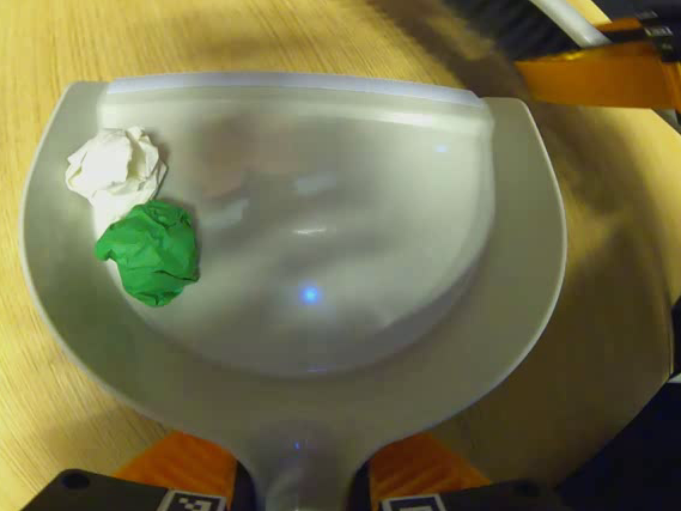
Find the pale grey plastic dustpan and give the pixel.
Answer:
(298, 310)

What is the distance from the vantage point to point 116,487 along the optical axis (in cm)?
6.1

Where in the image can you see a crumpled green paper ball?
[150,254]

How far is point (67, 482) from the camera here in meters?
0.057

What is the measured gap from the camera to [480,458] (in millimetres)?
176

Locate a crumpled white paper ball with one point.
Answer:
(117, 165)

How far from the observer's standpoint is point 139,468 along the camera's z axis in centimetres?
7.8

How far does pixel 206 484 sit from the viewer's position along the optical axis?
0.251ft
